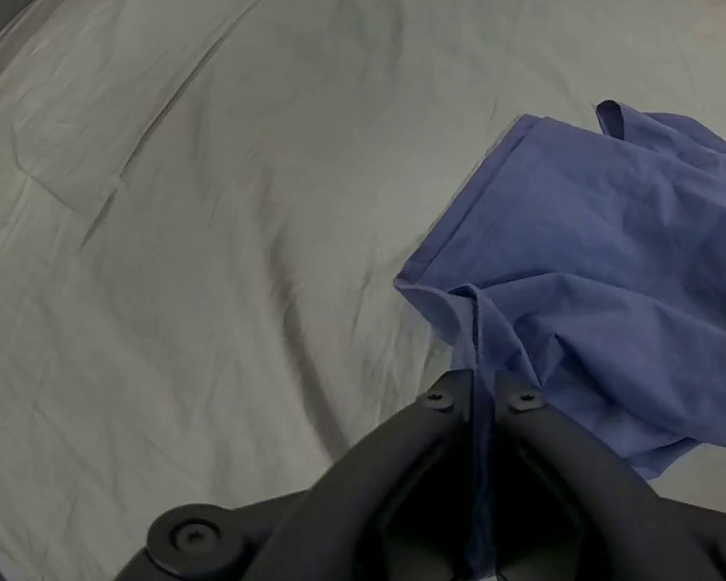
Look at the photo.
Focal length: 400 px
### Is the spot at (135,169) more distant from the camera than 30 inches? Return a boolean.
false

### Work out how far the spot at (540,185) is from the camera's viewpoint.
9.1 inches

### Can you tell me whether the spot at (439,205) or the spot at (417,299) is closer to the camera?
the spot at (417,299)

